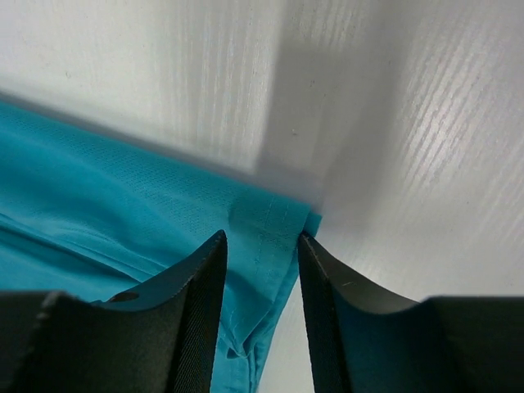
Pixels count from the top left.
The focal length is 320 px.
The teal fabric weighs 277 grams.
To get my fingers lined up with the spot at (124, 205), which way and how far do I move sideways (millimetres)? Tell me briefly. Best guess: 76 mm to the left.
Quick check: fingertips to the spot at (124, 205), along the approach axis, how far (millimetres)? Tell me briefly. About 24 mm along the axis.
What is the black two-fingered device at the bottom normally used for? Gripping and picking up objects
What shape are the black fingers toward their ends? Tapered to narrow tips
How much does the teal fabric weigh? The teal fabric weighs 277 grams.
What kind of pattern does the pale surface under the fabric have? It has faint, fine streaks like wood grain.
